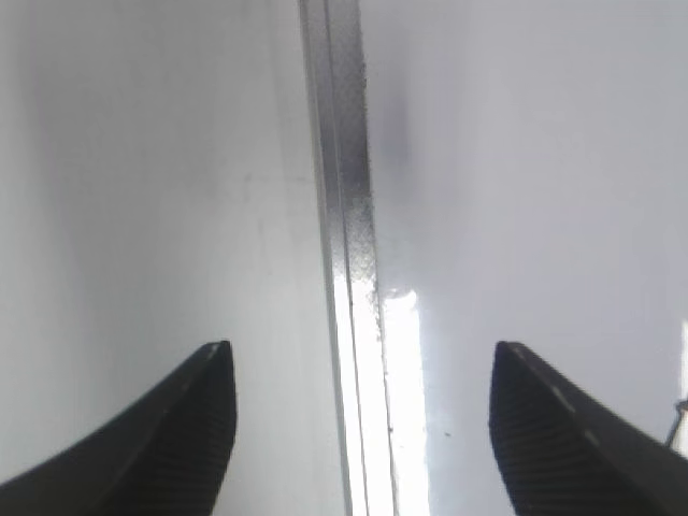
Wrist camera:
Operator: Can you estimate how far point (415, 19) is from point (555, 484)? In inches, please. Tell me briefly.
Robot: A straight line from point (555, 484) to point (415, 19) would be 5.2in long.
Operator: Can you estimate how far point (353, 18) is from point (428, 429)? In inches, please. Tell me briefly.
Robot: A straight line from point (428, 429) to point (353, 18) would be 5.6in long.
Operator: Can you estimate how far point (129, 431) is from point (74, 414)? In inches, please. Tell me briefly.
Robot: A straight line from point (74, 414) to point (129, 431) would be 4.9in long.
